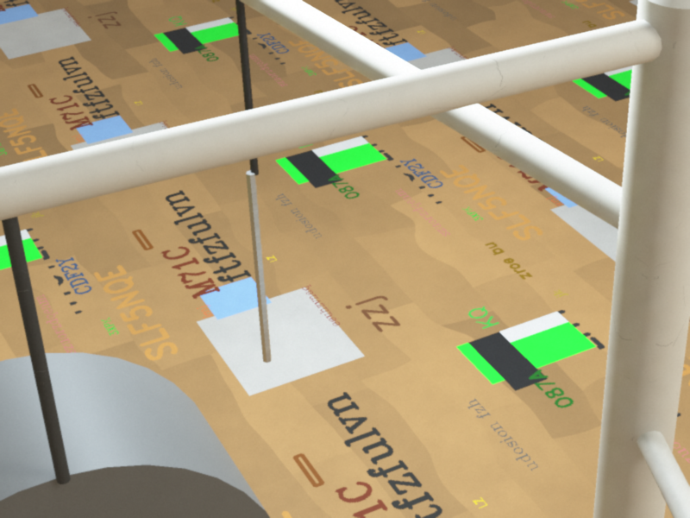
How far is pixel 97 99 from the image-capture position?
85.9cm

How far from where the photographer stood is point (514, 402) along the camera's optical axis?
1.952 feet

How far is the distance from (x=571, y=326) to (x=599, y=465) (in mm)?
257

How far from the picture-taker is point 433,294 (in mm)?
666

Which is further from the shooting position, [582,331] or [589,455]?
[582,331]

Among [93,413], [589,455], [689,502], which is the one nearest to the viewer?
[93,413]

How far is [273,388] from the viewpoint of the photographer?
610 mm

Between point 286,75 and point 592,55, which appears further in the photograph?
point 286,75

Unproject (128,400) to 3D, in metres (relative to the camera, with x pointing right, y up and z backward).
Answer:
(-0.053, -0.035, -0.332)

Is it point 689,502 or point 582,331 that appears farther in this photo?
point 582,331

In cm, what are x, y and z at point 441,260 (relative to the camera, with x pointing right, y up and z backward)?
(4.9, -0.1, -69.1)

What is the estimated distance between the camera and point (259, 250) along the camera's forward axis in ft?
1.599

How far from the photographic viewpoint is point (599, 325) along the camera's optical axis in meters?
0.640

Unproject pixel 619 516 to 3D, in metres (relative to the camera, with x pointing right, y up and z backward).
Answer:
(0.079, -0.074, -0.387)

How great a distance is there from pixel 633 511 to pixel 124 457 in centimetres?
15.5

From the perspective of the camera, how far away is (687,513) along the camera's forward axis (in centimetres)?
34.0

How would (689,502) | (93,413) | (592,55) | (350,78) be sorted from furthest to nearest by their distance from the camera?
(350,78), (689,502), (93,413), (592,55)

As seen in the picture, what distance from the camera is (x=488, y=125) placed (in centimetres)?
37.0

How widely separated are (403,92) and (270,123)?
30 millimetres

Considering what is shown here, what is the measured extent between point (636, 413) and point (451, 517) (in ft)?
0.613

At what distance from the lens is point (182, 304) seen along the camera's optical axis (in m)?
0.667

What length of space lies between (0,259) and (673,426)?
1.423 feet

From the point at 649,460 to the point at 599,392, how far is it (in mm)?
240
